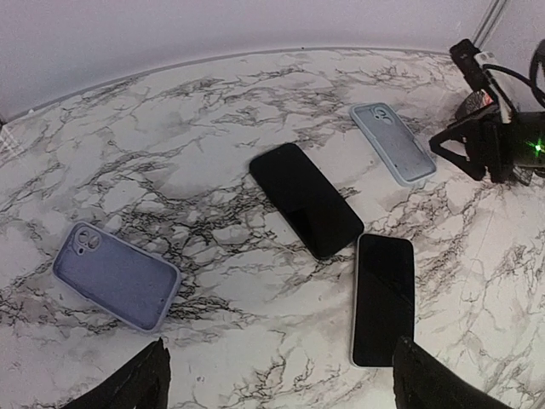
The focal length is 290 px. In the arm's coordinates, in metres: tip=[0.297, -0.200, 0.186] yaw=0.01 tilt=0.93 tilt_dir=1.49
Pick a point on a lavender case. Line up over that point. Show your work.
Lavender case: pixel (117, 275)
Spot straight below the gripper: (258, 355)
Gap right in the image ≈ -0.152 m
Gap up in the image ≈ 0.071 m
Image right, in the arm's axes = (cos(yaw), sin(yaw)) = (cos(0.01), sin(0.01)) = (1.000, 0.010)
Image up, in the arm's axes = (-sin(yaw), cos(yaw)) = (-0.010, 1.000)
Move = gap right × image right + gap up × image up = -0.152 × (1.000, 0.010) + 0.071 × (-0.010, 1.000) = (-0.153, 0.069) m
Target = tip + move = (0.297, -0.200) + (-0.153, 0.069) = (0.144, -0.131) m
Distance to move = √((-0.153)² + 0.069²) = 0.168 m
Lined up before moving (within 0.02 m)? 0.168 ≥ 0.02, so no
